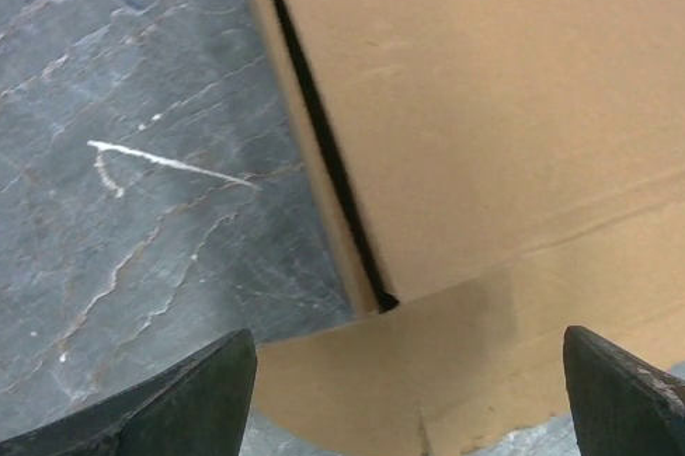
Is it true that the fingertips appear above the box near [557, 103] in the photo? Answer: No.
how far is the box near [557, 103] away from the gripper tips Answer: I'd put it at 91 mm.
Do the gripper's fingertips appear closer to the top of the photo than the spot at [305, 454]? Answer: Yes.
